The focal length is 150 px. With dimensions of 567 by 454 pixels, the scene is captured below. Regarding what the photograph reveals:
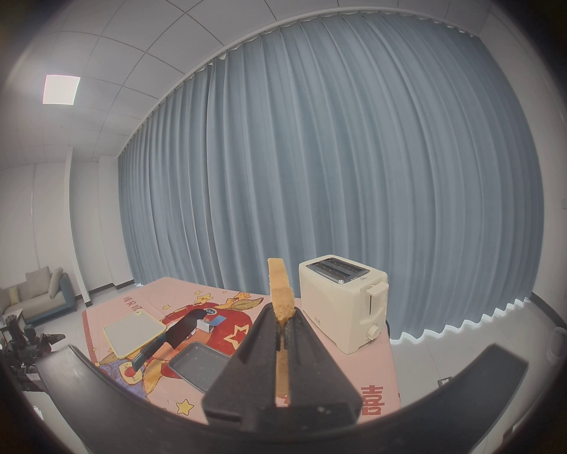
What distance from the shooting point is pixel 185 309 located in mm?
483

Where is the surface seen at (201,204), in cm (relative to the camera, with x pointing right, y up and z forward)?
(-73.8, 20.2, 126.3)

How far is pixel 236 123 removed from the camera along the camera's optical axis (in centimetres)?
106.6

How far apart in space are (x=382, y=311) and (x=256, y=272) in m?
1.05

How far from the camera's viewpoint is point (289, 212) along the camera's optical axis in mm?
1002

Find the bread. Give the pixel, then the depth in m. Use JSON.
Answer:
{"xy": [280, 289], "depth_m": 0.092}

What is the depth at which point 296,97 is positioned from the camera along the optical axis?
859mm

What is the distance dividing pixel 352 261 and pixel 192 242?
4.894 ft

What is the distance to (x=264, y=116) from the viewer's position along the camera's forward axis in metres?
0.97

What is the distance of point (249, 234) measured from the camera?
1186 millimetres

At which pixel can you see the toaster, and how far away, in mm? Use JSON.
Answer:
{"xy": [341, 301], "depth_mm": 270}

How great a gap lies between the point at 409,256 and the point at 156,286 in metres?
1.51

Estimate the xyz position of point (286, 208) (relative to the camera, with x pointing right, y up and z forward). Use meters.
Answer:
(0.017, 0.123, 1.000)

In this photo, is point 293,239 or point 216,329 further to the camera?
point 293,239

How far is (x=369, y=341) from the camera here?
275mm

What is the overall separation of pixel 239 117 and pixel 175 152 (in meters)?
0.88

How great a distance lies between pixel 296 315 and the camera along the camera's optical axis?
77 millimetres

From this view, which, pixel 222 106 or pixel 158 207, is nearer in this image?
pixel 222 106

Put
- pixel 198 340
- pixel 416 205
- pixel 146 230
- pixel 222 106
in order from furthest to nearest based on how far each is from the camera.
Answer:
1. pixel 146 230
2. pixel 222 106
3. pixel 416 205
4. pixel 198 340
